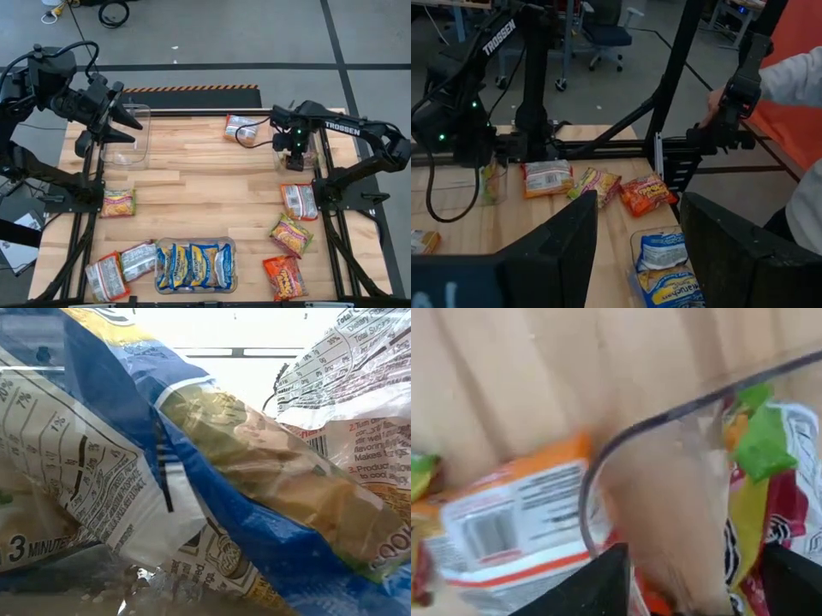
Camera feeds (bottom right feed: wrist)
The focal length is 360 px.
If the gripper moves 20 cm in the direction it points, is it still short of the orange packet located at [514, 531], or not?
No.

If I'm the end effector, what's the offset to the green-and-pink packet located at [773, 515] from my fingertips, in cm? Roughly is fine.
2 cm right, 1 cm up, 0 cm back.

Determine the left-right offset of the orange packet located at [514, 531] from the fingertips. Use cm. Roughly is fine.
10 cm left.

